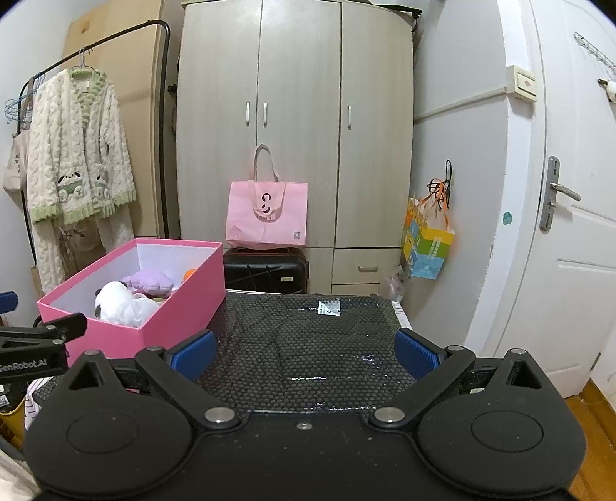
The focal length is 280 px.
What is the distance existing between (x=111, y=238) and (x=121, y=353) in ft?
3.956

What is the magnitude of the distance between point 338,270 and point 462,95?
953 mm

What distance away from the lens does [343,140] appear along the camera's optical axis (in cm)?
114.0

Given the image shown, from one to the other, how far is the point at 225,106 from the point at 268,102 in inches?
7.09

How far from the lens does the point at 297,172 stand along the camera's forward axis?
1174mm

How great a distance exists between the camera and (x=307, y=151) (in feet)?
3.753

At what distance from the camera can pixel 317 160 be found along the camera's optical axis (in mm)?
1164

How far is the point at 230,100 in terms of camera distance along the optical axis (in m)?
1.026

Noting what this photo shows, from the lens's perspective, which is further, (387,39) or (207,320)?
(387,39)

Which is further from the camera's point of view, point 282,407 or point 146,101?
point 146,101

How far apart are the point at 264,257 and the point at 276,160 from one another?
0.410 m

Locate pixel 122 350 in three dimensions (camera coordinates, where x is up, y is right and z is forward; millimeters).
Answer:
(-90, -198, 259)

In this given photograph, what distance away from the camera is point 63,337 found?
0.141 metres

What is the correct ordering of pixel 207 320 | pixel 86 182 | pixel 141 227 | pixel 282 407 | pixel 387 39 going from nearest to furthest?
pixel 282 407, pixel 207 320, pixel 86 182, pixel 387 39, pixel 141 227

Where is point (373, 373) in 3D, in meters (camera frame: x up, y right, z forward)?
(-0.145, 0.096, 0.370)

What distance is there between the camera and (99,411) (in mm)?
48

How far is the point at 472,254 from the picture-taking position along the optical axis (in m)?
0.771

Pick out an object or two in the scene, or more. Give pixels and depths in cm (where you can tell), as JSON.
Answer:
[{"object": "wardrobe", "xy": [297, 116], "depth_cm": 108.2}, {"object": "white door", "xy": [570, 231]}, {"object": "black suitcase", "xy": [266, 270], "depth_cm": 107.8}, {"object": "pink tote bag", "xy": [268, 212], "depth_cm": 110.8}, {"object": "box", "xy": [181, 305], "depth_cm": 35.4}, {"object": "colourful hanging bag", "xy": [427, 247], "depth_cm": 90.2}]
